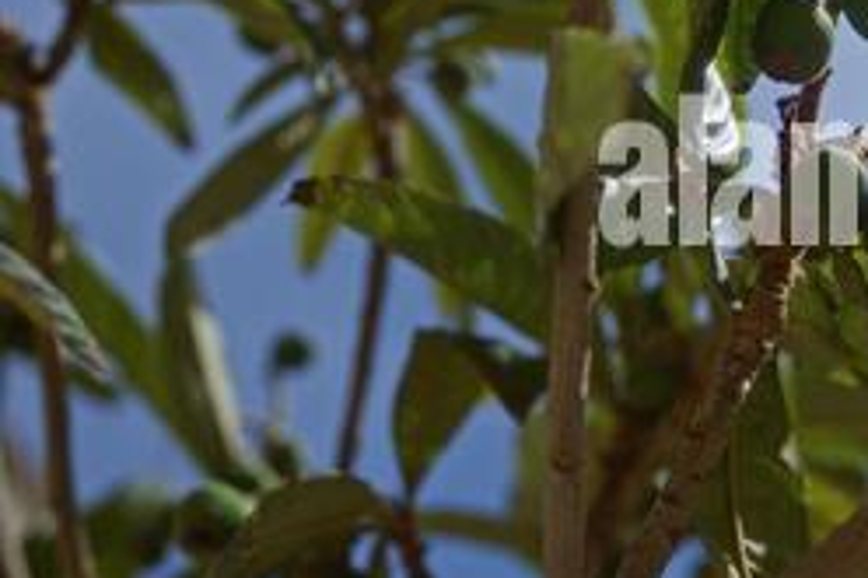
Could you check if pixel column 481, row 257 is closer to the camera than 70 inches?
Yes

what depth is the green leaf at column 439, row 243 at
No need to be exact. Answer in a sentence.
Looking through the camera, the green leaf at column 439, row 243 is about 45 inches away.

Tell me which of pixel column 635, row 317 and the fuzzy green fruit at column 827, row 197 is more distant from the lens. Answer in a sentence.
Of pixel column 635, row 317 and the fuzzy green fruit at column 827, row 197, the more distant from the viewpoint is pixel column 635, row 317.

